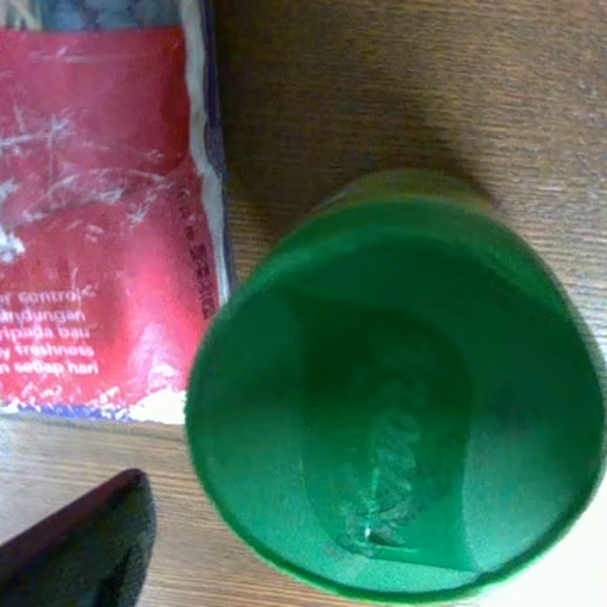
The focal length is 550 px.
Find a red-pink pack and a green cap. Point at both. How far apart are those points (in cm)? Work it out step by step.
Red-pink pack: at (26, 199), depth ≈ 10.1 cm
Green cap: at (399, 428), depth ≈ 7.9 cm
Offset in the image plane ≈ 7.7 cm
Depth offset = 10.1 - 7.9 = 2.2 cm
Total distance = √(offset in the image plane² + depth offset²) = √(7.7² + 2.2²) = 8.0 cm
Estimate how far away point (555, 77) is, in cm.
14.2
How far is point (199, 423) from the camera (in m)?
0.082
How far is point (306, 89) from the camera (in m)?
0.147
